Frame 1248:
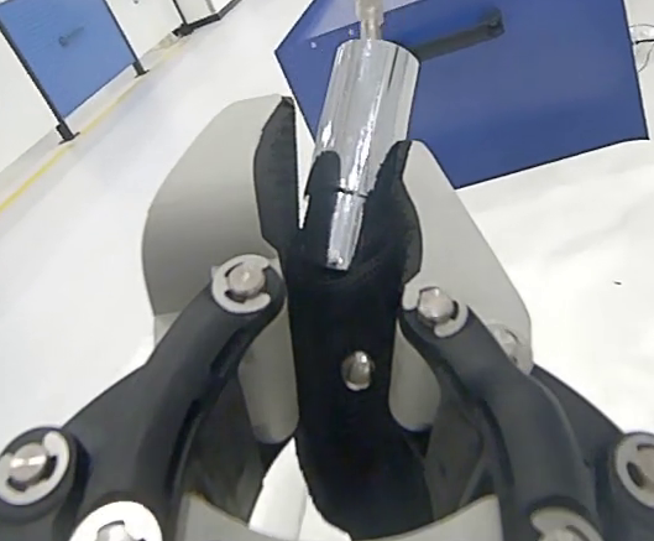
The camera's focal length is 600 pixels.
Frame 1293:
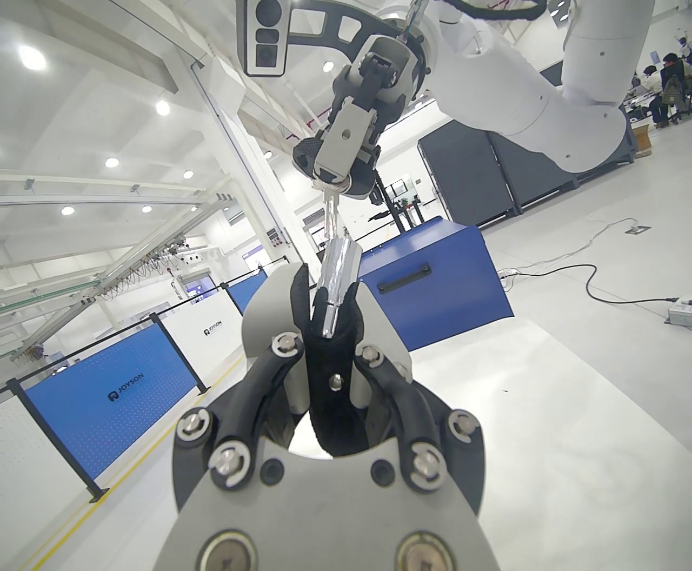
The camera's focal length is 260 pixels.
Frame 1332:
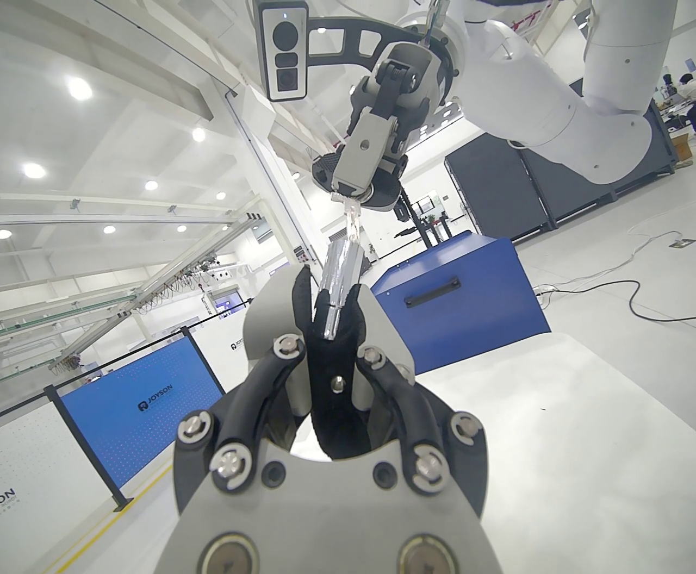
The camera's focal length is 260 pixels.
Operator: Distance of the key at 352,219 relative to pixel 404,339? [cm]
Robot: 60.1 cm
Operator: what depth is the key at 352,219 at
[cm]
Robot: 15.0 cm
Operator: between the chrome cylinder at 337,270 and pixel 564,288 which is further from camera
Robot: Pixel 564,288
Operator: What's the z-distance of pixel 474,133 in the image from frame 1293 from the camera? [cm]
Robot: 344.2 cm
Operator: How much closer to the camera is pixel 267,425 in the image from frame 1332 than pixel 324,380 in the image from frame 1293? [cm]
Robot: 3.7 cm
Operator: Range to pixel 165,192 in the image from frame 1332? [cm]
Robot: 502.4 cm
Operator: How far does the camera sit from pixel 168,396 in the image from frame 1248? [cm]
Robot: 8.4 cm
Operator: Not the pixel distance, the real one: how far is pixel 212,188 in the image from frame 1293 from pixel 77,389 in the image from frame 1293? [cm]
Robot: 454.9 cm
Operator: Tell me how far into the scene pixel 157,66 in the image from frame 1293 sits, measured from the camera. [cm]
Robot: 336.8 cm
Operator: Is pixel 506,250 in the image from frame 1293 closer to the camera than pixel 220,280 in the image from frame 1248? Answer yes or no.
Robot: No
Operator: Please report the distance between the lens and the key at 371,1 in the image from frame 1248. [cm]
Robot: 20.0 cm
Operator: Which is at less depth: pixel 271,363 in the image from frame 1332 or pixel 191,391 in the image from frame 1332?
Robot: Pixel 271,363 in the image from frame 1332
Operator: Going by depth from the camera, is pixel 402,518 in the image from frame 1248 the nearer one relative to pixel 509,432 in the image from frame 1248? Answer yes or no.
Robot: No
